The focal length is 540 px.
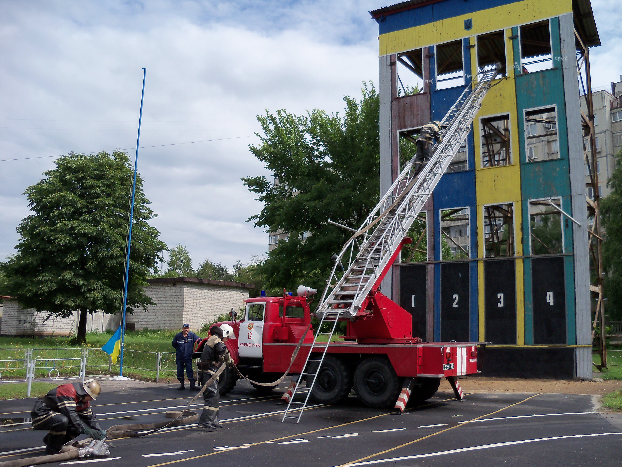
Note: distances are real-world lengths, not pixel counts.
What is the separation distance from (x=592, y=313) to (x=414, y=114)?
86.4 ft

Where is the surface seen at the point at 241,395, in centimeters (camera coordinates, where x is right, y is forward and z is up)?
(-187, 1466, -437)

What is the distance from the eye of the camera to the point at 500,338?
62.0ft

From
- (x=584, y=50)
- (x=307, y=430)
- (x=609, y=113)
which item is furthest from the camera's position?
(x=609, y=113)

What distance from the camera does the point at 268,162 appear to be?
3012cm

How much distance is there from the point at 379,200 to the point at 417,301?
796 centimetres

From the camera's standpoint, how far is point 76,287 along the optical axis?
2808 cm

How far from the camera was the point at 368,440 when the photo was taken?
8375 millimetres

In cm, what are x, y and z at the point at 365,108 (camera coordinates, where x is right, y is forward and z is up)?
(289, 2873, 661)

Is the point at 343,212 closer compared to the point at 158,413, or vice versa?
the point at 158,413

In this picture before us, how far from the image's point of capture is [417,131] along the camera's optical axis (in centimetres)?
2264

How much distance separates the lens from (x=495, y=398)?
538 inches

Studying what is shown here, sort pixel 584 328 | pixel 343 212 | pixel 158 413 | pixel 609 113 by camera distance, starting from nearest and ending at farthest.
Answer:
pixel 158 413 < pixel 584 328 < pixel 343 212 < pixel 609 113

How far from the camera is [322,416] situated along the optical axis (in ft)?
35.8

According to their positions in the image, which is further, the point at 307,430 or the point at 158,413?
the point at 158,413

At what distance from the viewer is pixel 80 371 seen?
16.4 meters

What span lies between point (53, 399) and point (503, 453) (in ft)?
19.9

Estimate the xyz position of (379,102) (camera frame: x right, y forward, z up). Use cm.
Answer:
(302, 2378, 575)

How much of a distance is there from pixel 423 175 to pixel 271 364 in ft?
22.8

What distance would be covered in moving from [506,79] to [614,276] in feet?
74.2

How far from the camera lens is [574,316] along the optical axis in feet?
58.8

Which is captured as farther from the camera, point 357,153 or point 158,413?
point 357,153

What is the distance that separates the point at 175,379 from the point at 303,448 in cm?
1073
